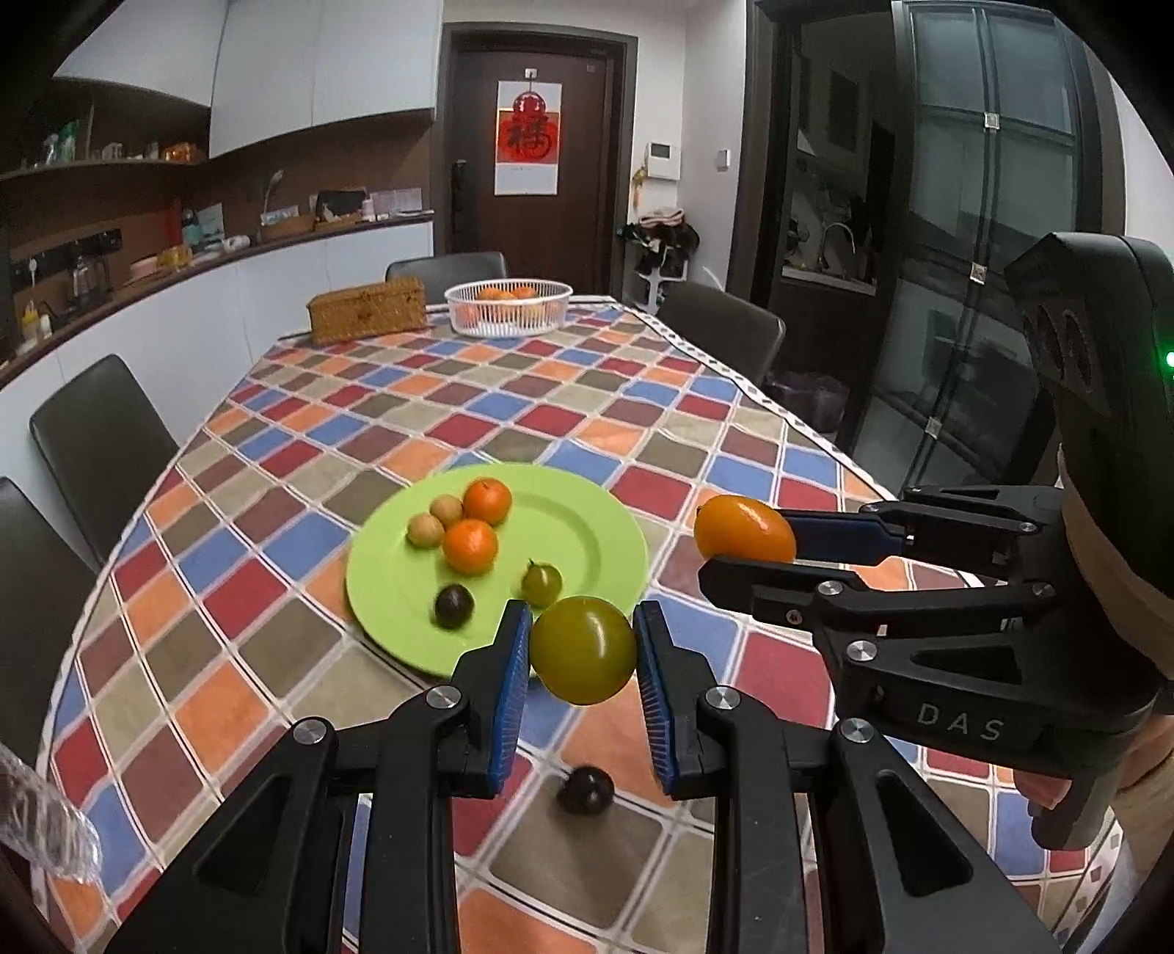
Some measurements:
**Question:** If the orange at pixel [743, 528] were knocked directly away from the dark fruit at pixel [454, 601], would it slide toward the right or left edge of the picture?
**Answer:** right

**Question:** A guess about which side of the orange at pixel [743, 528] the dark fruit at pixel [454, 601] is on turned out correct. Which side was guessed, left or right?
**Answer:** left

